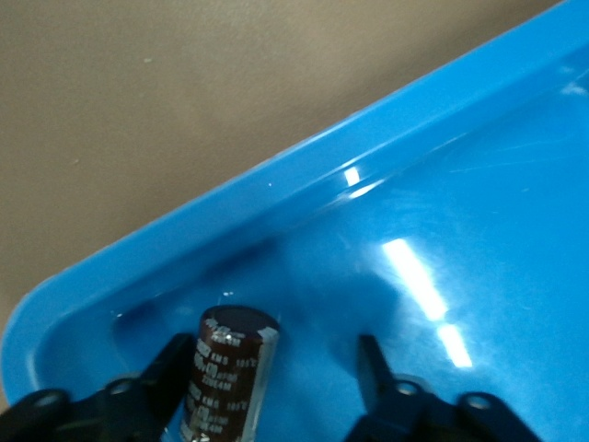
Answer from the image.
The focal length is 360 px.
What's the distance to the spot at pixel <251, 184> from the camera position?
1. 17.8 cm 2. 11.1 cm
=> 2
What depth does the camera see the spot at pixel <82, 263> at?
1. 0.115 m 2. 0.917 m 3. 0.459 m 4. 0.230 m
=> 1
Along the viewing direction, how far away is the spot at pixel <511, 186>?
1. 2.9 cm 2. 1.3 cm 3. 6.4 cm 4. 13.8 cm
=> 4
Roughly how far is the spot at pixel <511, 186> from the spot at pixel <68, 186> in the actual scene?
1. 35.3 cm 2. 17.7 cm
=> 2
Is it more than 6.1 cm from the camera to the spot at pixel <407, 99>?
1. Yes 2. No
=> 1
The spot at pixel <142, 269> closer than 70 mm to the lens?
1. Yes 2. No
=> 2
